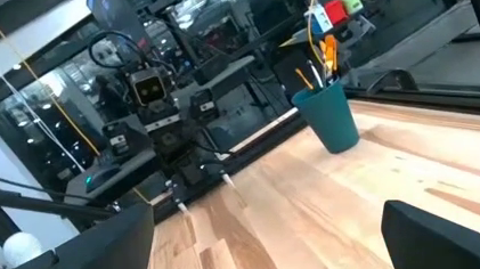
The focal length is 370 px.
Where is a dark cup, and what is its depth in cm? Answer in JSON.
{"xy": [322, 105], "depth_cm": 55.3}
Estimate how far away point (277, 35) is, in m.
3.94
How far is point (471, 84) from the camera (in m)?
2.46
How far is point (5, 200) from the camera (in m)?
0.68
